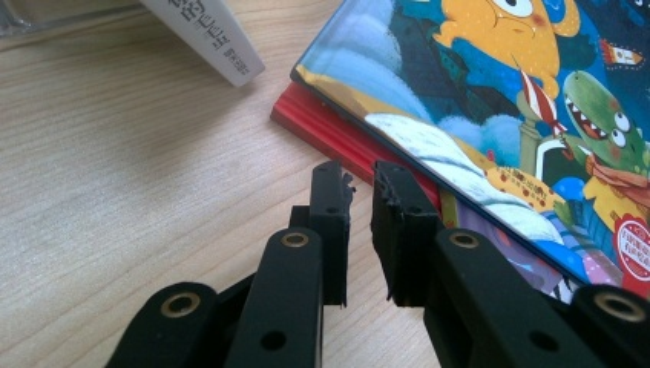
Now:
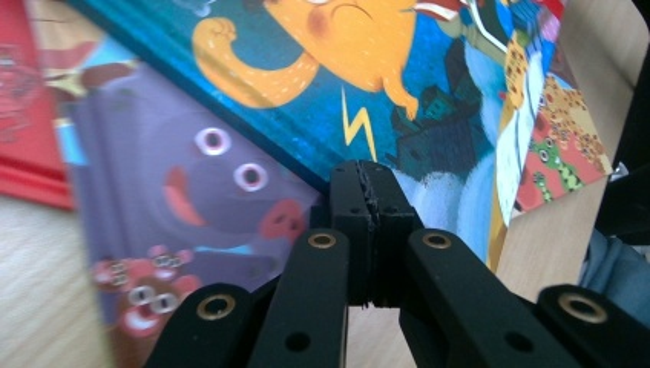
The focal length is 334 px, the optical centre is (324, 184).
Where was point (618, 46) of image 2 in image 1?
out of view
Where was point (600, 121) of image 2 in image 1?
out of view
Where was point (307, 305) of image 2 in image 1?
on the gripper
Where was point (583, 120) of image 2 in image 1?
out of view
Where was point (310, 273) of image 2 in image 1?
on the gripper
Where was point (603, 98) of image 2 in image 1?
out of view
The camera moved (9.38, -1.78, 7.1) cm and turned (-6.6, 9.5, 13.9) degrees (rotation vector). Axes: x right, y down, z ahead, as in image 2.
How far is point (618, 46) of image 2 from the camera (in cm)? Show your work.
Match in image 1: out of view, so can't triangulate
Depth by eye ≈ 30.2 cm
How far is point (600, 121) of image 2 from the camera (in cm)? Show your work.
Match in image 1: out of view, so can't triangulate
Depth by eye ≈ 25.5 cm
